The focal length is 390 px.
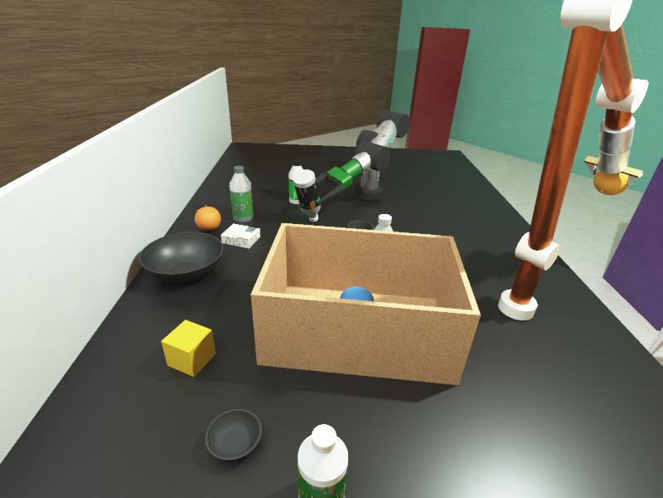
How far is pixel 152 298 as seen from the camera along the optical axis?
0.899 meters

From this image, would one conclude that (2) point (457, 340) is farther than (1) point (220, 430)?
Yes

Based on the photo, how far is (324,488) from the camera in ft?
1.576

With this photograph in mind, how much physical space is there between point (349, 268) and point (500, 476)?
48.9 centimetres

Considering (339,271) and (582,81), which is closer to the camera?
(582,81)

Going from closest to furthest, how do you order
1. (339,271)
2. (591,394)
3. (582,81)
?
(582,81)
(591,394)
(339,271)

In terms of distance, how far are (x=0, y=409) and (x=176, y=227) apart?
27.18 inches

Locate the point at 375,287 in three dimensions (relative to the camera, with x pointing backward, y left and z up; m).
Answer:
(-0.932, -0.104, -0.092)

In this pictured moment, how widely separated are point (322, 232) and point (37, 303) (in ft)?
1.738

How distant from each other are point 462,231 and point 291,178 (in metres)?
0.585

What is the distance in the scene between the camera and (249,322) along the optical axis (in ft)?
2.766

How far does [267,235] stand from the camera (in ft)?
3.827

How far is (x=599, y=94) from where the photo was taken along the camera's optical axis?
77.4 cm

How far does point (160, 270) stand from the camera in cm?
97.3

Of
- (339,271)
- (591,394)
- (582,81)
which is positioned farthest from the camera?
(339,271)

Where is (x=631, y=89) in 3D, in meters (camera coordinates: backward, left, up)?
(-0.728, -0.562, 0.298)

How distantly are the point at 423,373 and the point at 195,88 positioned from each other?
4.029ft

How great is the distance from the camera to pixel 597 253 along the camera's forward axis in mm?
2431

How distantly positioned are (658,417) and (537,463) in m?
0.268

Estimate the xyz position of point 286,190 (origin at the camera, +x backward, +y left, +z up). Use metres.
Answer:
(-1.457, 0.169, 0.219)

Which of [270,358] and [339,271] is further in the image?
[339,271]

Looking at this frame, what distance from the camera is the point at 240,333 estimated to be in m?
0.814

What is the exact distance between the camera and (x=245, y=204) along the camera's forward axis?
1.206 metres
